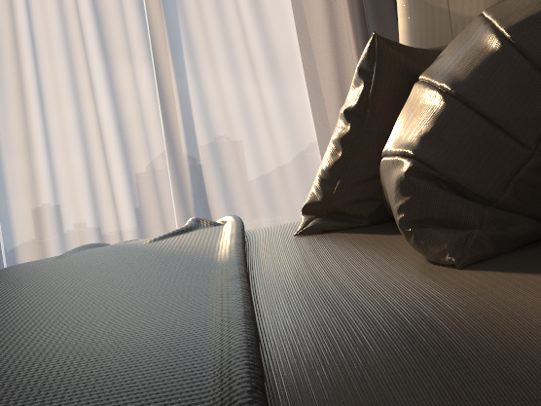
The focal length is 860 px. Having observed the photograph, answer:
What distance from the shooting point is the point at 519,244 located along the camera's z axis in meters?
1.20

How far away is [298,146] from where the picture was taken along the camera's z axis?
3.95 metres

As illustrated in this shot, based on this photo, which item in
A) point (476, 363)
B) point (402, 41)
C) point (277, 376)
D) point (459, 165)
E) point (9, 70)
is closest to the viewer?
point (476, 363)

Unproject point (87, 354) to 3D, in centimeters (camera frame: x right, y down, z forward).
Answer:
(-19, 16, 93)

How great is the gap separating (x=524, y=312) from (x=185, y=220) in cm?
307

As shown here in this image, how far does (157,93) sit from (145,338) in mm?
2962

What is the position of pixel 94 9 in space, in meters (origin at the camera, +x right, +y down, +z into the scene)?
(-0.76, -0.84, 3.74)

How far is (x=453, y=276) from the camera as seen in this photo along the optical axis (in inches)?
43.1

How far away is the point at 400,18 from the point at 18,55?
172cm

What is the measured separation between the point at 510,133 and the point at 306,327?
17.5 inches

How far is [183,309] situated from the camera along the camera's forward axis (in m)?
1.07

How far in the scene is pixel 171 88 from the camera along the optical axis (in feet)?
12.3

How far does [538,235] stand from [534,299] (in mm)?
329

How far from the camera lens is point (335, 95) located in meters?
3.93

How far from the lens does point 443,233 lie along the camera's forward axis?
3.90ft

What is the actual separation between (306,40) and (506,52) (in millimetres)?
2744

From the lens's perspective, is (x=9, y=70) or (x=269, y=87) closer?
(x=9, y=70)

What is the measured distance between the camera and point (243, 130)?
154 inches

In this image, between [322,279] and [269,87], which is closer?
[322,279]

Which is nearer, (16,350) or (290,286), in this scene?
(16,350)

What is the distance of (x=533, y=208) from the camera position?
1.22 meters

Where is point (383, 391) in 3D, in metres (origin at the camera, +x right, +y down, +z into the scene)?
(0.10, 0.16, 0.76)

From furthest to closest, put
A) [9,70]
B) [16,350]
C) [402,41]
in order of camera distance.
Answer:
[9,70] → [402,41] → [16,350]
